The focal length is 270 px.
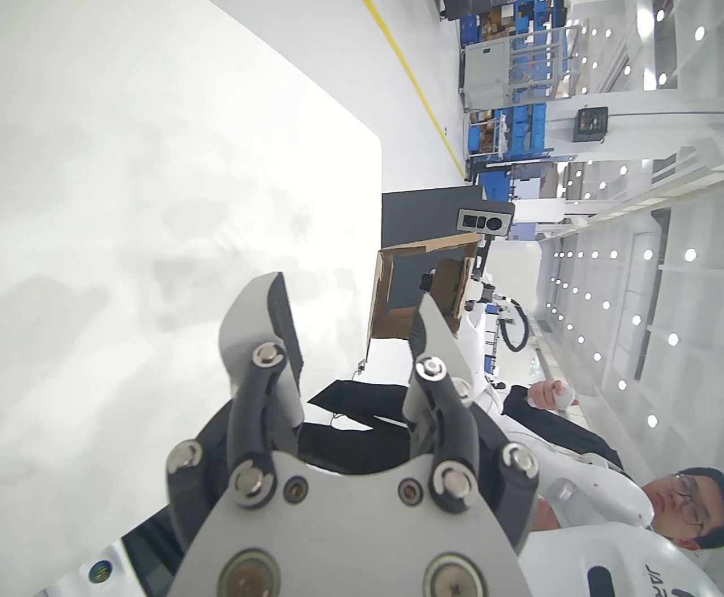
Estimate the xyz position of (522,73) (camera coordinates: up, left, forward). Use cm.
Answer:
(410.2, -303.3, 449.8)

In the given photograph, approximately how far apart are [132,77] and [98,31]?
44mm

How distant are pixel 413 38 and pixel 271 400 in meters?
3.793

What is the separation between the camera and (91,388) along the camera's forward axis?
238 mm

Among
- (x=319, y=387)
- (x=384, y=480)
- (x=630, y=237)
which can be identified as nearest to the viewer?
(x=384, y=480)

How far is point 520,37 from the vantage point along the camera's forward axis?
167.42 inches

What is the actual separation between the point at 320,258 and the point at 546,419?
0.856 meters

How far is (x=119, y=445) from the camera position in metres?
0.260

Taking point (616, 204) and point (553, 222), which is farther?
point (553, 222)

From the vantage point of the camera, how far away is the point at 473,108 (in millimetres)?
5104

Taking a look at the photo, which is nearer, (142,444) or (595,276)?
(142,444)

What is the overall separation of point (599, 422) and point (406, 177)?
20.958 ft

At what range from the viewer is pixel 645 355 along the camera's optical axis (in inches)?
192.79

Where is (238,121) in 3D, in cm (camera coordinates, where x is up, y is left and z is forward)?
(24.1, 15.3, 34.8)

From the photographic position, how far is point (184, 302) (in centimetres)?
31.2

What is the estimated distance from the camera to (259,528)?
5.2cm

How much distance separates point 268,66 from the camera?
14.90 inches

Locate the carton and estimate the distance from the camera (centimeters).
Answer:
[396, 299], 135.5 centimeters
